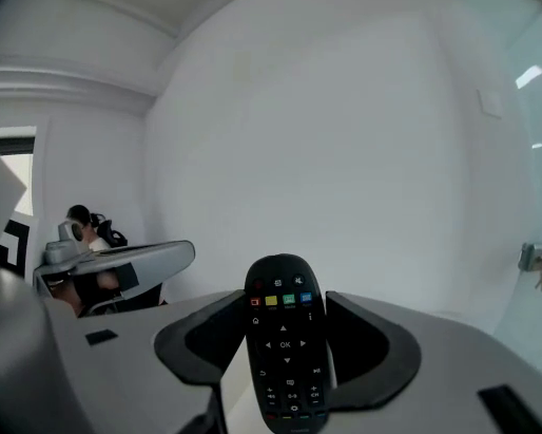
### I'm trying to tell which is farther from the camera, the point at (328, 200) or the point at (236, 260).
The point at (236, 260)

### distance from camera to the point at (245, 203)?
Around 66.4cm

### Along the viewing direction, how far away is the point at (254, 139)?
Around 60.0cm

### Does the point at (264, 123) lie beyond 91cm of the camera? Answer yes or no.
No

